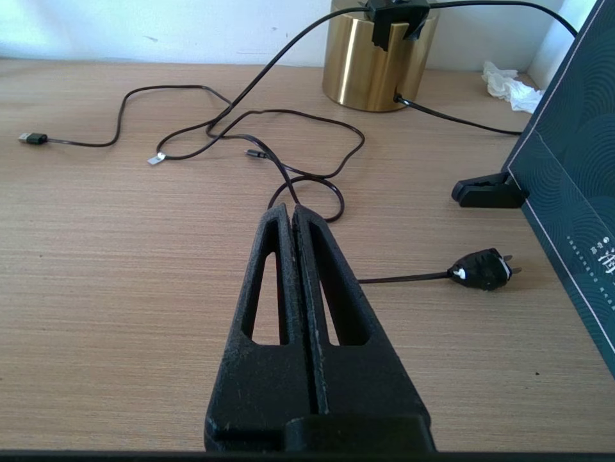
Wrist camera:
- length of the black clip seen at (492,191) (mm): 71
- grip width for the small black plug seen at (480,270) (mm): 47
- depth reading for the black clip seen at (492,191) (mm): 405
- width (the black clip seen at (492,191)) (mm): 32
